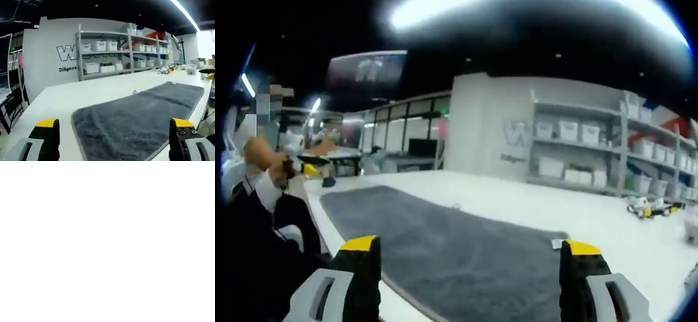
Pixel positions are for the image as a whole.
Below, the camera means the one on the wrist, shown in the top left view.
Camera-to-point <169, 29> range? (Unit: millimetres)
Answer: 3961
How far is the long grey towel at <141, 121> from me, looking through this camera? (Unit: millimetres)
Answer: 263
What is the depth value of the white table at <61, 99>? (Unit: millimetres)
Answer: 559
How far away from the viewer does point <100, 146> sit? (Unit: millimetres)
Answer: 184
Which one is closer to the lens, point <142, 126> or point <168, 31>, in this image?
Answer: point <142, 126>
